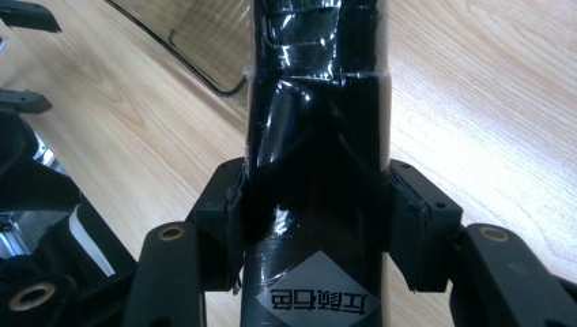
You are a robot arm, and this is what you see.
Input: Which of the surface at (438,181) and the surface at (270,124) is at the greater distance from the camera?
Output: the surface at (438,181)
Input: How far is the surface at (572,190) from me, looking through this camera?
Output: roughly 17.9 cm
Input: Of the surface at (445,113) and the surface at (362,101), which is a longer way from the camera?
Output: the surface at (445,113)
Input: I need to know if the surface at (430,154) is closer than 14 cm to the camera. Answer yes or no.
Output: no
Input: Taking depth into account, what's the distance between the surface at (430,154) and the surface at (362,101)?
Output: roughly 15.4 cm
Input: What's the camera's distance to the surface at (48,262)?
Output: roughly 40.7 cm
